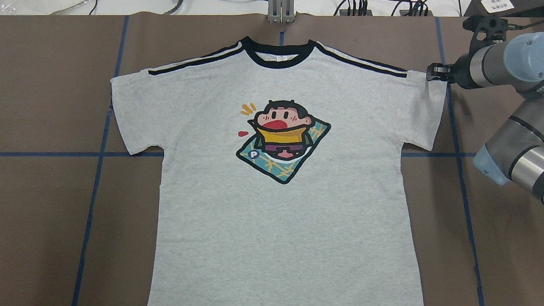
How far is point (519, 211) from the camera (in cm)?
85.6
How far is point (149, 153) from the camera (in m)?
0.89
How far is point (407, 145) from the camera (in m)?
0.91
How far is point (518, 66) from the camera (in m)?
0.65
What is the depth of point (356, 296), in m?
0.77
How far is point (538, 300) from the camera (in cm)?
79.1
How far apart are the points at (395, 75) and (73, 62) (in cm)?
78.6
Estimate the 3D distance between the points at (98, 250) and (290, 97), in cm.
54.0
